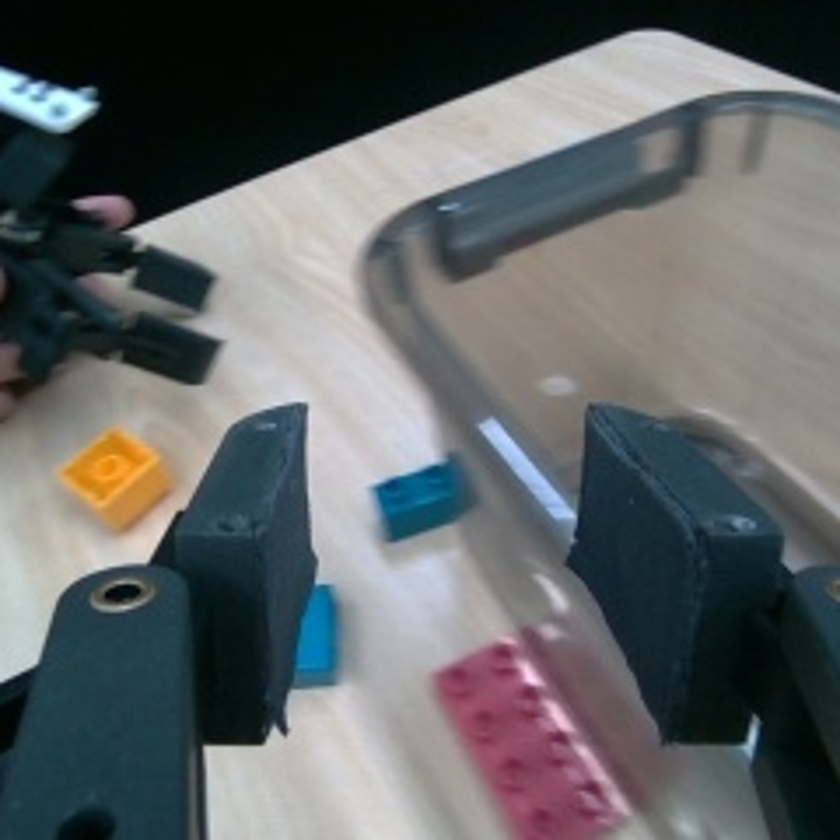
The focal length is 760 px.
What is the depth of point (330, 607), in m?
0.27
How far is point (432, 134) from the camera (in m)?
0.51
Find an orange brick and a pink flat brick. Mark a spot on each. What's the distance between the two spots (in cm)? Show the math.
Orange brick: pixel (113, 474), depth ≈ 32.0 cm
Pink flat brick: pixel (519, 719), depth ≈ 23.5 cm
Offset in the image plane ≈ 17.1 cm
Depth offset = 32.0 - 23.5 = 8.5 cm
Total distance = √(offset in the image plane² + depth offset²) = √(17.1² + 8.5²) = 19.1 cm
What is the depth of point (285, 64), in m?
1.03
